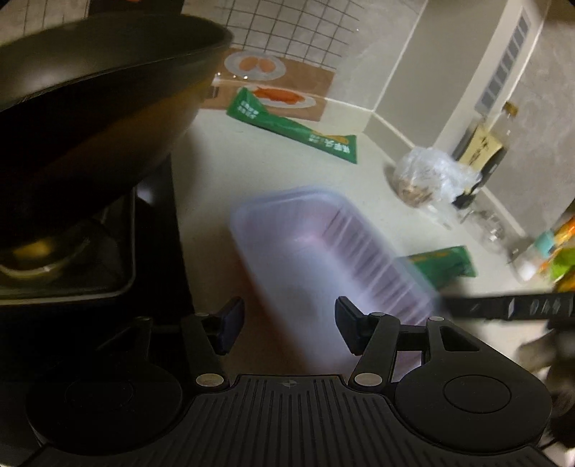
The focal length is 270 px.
**Question:** Where in the image do you see the dark wok, and how far from the camera (in m)?
**Answer:** [90, 119], 0.06 metres

